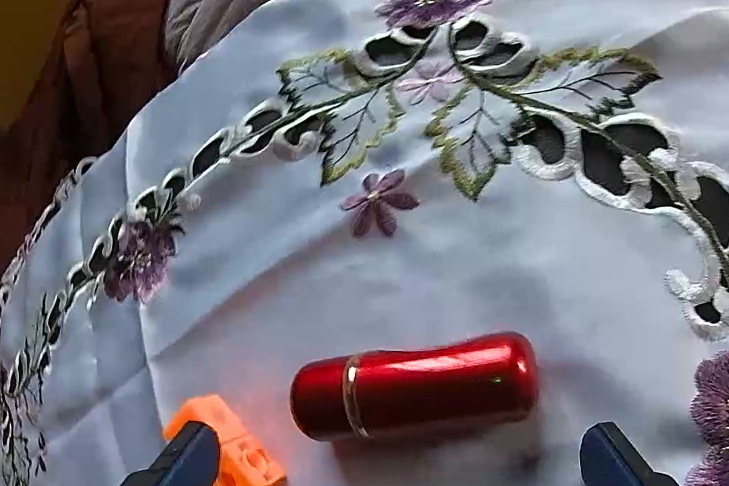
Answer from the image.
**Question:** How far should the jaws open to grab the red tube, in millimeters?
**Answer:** Roughly 21 mm

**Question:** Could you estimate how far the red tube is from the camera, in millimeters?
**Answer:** Roughly 116 mm

